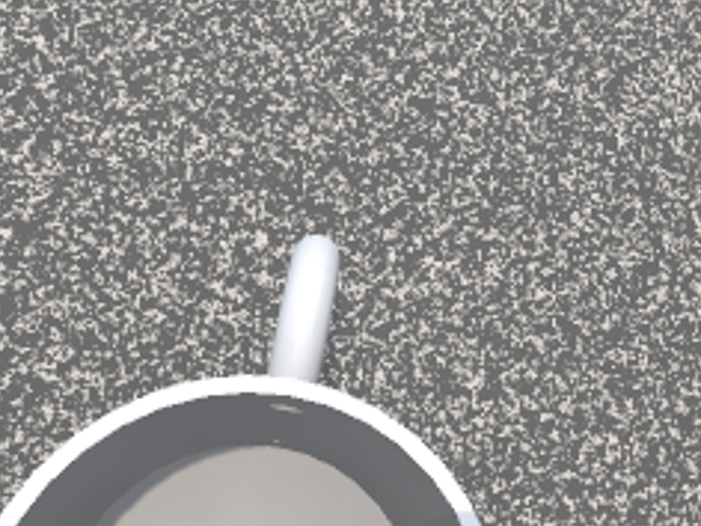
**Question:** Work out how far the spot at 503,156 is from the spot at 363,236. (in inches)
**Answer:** 1.7in

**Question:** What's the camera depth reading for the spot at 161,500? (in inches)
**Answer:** 13.3in

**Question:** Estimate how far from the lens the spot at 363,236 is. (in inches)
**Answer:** 14.1in

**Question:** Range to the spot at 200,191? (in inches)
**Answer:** 14.1in

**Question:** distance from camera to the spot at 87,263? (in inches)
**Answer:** 13.9in

